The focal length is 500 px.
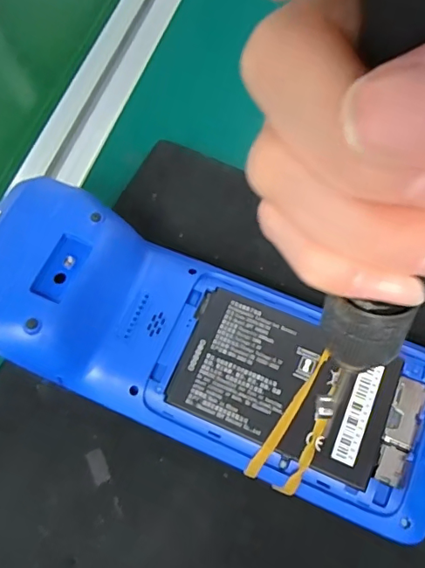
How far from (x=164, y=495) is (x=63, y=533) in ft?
0.154

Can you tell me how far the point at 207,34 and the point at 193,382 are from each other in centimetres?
27.3

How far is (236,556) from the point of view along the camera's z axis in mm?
213

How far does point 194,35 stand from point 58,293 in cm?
25.1

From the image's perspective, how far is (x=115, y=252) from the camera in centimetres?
22.4

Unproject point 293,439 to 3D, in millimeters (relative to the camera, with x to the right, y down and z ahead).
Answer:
(33, 64, 209)

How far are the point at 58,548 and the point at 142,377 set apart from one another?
8.2 centimetres

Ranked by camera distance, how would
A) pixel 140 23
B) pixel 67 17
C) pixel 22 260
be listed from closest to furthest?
pixel 22 260
pixel 140 23
pixel 67 17

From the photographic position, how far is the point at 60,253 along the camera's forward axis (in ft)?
0.705

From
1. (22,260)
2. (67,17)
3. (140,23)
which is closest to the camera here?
(22,260)

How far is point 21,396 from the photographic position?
0.241m

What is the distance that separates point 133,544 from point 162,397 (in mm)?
65

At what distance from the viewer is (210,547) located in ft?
0.706

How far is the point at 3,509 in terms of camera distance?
0.224m

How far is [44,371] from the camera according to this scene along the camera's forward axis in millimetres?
222

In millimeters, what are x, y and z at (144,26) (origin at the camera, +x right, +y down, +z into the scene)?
(-50, -187, 368)

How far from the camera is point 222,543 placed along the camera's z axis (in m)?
0.215

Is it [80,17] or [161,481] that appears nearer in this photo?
[161,481]

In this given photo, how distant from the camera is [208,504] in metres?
0.220

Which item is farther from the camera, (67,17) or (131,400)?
(67,17)

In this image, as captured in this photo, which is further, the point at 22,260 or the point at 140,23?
the point at 140,23

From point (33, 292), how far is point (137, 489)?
9.9cm

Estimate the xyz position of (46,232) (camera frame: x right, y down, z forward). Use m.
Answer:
(-0.071, -0.022, 0.216)
